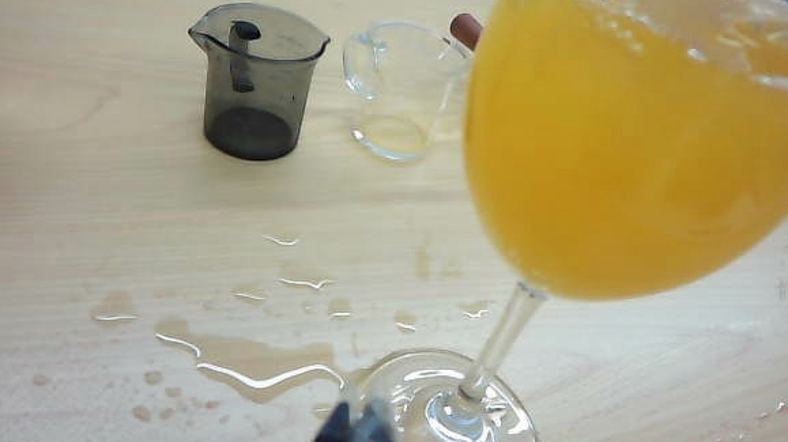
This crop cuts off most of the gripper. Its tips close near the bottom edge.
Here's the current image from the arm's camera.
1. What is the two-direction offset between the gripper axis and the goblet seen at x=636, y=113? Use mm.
Right: 46 mm and up: 39 mm.
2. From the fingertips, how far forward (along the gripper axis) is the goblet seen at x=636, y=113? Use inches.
1.3 in.
